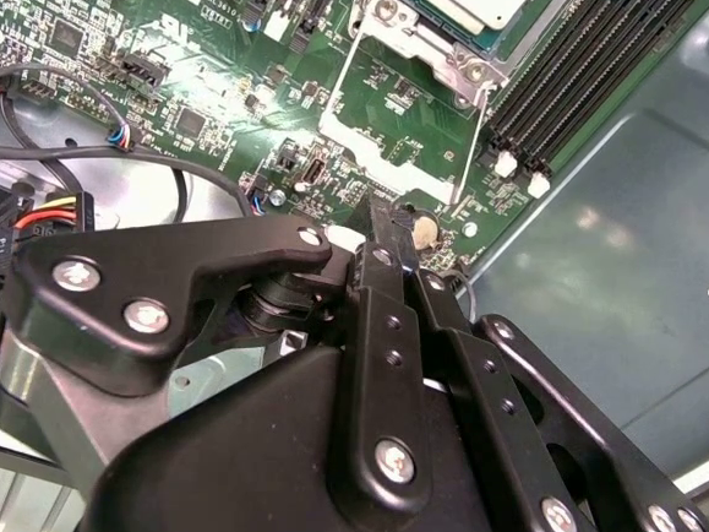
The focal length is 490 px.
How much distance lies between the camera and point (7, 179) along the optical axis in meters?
0.240

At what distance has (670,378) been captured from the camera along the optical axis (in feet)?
0.493

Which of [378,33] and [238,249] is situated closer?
[238,249]

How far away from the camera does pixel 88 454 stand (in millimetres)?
61

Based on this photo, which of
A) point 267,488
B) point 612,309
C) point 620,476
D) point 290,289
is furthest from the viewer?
point 612,309

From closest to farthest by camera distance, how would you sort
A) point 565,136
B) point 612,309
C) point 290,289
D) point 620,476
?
point 620,476
point 290,289
point 612,309
point 565,136

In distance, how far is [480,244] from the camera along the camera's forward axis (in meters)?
0.262

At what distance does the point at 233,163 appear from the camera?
9.06 inches

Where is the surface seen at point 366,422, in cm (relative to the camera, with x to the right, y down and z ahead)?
(0.2, 2.2, 6.8)

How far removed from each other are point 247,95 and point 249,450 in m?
0.182

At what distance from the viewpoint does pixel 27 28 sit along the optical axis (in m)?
0.192

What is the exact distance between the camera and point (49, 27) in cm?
19.2

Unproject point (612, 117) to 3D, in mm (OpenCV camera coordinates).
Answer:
(118, -68, 221)

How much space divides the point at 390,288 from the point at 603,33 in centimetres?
16.4

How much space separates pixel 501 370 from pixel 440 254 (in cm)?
16.9

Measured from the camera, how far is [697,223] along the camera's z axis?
165 mm

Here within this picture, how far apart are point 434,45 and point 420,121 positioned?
35mm

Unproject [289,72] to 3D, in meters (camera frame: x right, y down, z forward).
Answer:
(-0.028, -0.084, 0.207)

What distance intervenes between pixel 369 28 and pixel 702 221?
0.137m

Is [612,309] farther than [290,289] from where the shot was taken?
Yes

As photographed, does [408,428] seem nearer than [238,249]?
Yes

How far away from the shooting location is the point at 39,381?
0.219ft

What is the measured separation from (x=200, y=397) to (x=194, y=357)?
0.116 meters
